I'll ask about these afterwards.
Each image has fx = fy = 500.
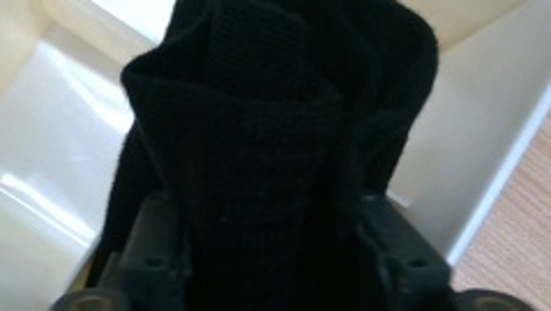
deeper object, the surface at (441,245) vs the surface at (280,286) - The surface at (441,245)
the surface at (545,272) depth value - 18.1 cm
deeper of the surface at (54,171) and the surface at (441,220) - The surface at (54,171)
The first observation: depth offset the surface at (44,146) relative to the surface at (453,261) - 6.6 cm
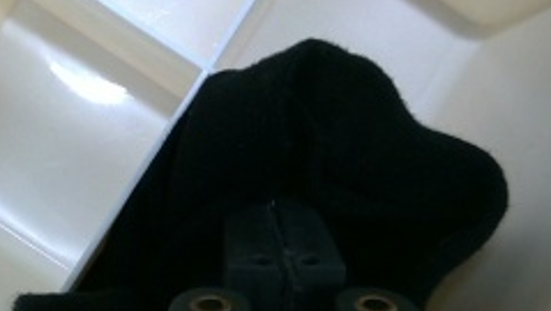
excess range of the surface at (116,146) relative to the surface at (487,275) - 4.5 cm
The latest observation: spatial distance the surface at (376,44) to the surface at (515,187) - 7.3 cm
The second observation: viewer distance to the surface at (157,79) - 13.0 cm
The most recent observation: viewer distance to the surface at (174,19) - 13.6 cm
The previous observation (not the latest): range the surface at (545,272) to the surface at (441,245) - 10.8 cm
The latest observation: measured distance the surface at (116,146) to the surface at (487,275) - 9.3 cm
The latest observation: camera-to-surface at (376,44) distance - 14.5 cm
